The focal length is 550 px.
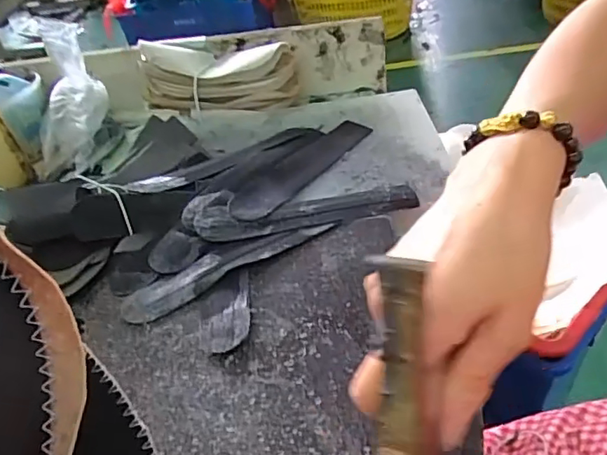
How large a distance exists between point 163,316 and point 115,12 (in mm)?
2006

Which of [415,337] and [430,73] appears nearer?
[415,337]

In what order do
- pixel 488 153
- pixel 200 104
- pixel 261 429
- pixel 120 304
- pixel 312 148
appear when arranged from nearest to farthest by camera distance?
pixel 488 153 → pixel 261 429 → pixel 120 304 → pixel 312 148 → pixel 200 104

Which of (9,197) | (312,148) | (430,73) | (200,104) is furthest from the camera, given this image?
(430,73)

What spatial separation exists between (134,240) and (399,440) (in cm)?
29.6

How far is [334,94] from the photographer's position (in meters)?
0.645

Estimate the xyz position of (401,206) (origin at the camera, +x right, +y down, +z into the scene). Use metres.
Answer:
(0.079, -0.017, 0.437)

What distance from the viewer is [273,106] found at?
58.5 centimetres

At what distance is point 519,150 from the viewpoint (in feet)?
0.805

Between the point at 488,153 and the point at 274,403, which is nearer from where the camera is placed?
the point at 488,153

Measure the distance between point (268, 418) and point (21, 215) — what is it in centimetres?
26.1

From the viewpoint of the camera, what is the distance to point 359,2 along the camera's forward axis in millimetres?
2282

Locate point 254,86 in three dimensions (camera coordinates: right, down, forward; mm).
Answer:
(-51, -148, 571)

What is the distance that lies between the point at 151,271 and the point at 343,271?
0.143 metres

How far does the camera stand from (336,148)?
1.680 ft

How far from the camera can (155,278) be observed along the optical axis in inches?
15.90

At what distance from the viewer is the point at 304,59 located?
0.615 m

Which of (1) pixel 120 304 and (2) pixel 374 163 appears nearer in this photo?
(1) pixel 120 304

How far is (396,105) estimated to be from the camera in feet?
1.835

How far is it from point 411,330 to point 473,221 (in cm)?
6.2

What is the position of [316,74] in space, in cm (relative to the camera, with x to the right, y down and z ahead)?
(1.5, -17.6, 62.7)

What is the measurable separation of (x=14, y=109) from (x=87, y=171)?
9.8 cm

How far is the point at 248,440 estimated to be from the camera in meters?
0.304
